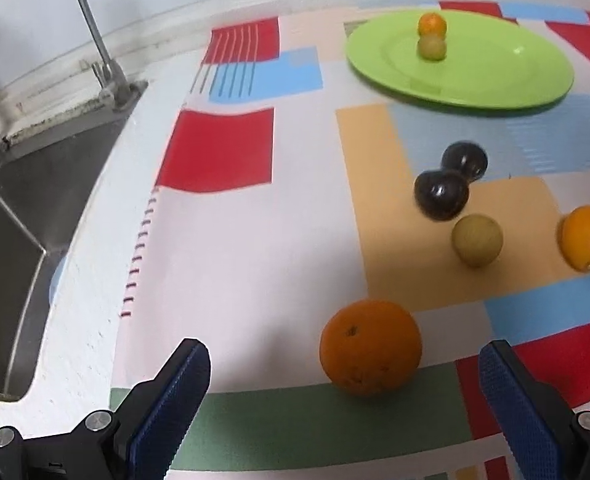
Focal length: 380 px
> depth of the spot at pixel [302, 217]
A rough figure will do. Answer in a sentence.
The spot at pixel [302, 217] has a depth from the camera of 224 mm.
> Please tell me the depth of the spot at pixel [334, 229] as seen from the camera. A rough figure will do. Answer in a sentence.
Along the camera's viewing axis, the spot at pixel [334, 229] is 214 mm out.
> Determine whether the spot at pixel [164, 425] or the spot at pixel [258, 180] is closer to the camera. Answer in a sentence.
Of the spot at pixel [164, 425] and the spot at pixel [258, 180], the camera is closer to the spot at pixel [164, 425].
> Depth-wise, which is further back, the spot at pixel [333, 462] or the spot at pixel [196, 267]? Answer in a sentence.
Comparing how far the spot at pixel [333, 462] and the spot at pixel [196, 267] are from the camera, the farther is the spot at pixel [196, 267].
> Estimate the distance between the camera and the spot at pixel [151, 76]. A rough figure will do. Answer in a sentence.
The distance between the camera and the spot at pixel [151, 76] comes out to 425 mm.
